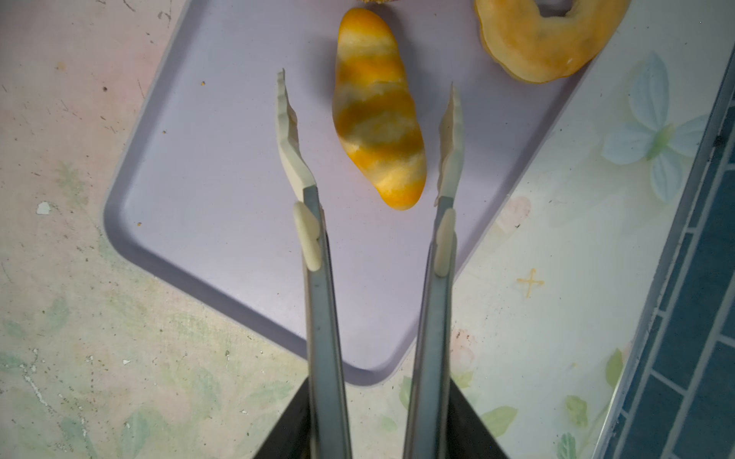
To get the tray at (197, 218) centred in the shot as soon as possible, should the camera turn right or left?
left
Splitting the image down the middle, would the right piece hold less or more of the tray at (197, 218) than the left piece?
less
